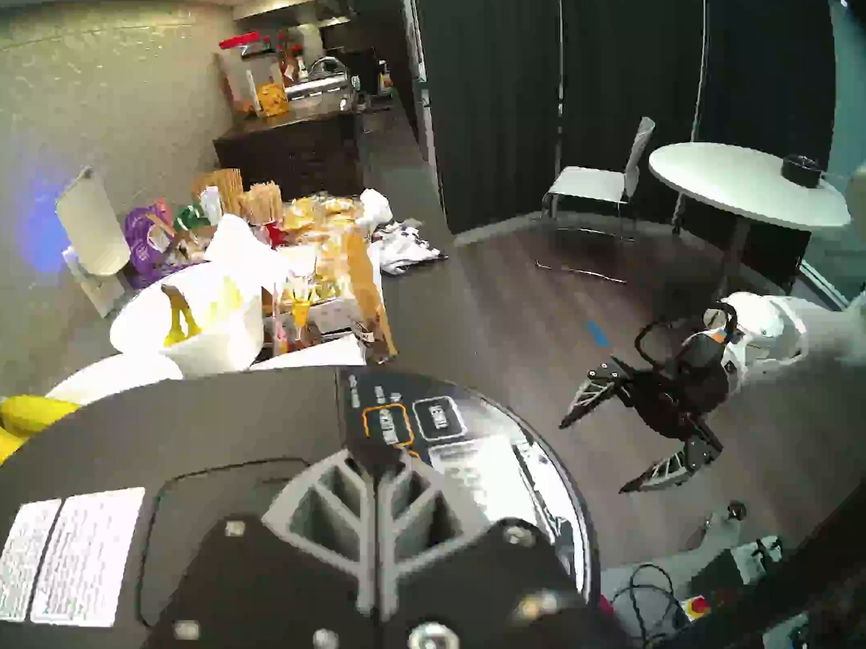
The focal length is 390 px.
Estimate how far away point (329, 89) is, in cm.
132.6
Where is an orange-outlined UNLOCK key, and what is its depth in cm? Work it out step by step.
Position in the image: (388, 421)
Endpoints: (364, 430), (410, 423)
Size in the image = sqrt((410 - 364)**2 + (430 - 423)**2) = 47 px
Real size ~ 1.8 cm
Distance = focal length * real size / size in the image = 390 * 1.8 / 47 = 14.9 cm
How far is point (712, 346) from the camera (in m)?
0.343
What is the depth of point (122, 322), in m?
0.551
